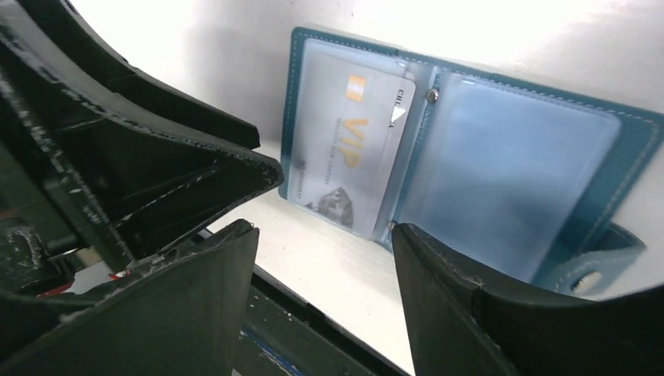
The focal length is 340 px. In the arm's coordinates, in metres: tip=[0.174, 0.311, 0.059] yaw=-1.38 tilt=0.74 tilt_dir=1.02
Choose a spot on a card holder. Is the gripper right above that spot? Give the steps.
Card holder: pixel (430, 142)
Spot straight below the gripper: (365, 198)
Gap right in the picture ≈ 0.030 m
Gap up in the picture ≈ 0.035 m
Picture right, in the arm's axes = (cos(yaw), sin(yaw)) = (cos(-1.38), sin(-1.38)) = (0.190, -0.982)
Picture up, in the arm's axes = (-sin(yaw), cos(yaw)) = (0.982, 0.190)
Move = gap right × picture right + gap up × picture up = 0.030 × (0.190, -0.982) + 0.035 × (0.982, 0.190) = (0.040, -0.023) m
Goal = tip + move = (0.174, 0.311) + (0.040, -0.023) = (0.214, 0.288) m
Length of the move = √(0.040² + (-0.023)²) = 0.046 m
Lined up (within 0.02 m)? 0.046 ≥ 0.02, so no
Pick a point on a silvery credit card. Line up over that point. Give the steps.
Silvery credit card: pixel (355, 99)
Spot straight below the gripper: (365, 198)
Gap right in the picture ≈ -0.008 m
Gap up in the picture ≈ 0.050 m
Picture right, in the arm's axes = (cos(yaw), sin(yaw)) = (cos(-1.38), sin(-1.38)) = (0.190, -0.982)
Picture up, in the arm's axes = (-sin(yaw), cos(yaw)) = (0.982, 0.190)
Move = gap right × picture right + gap up × picture up = -0.008 × (0.190, -0.982) + 0.050 × (0.982, 0.190) = (0.048, 0.017) m
Goal = tip + move = (0.174, 0.311) + (0.048, 0.017) = (0.222, 0.328) m
Length of the move = √(0.048² + 0.017²) = 0.051 m
Lined up before moving (within 0.02 m)? 0.051 ≥ 0.02, so no
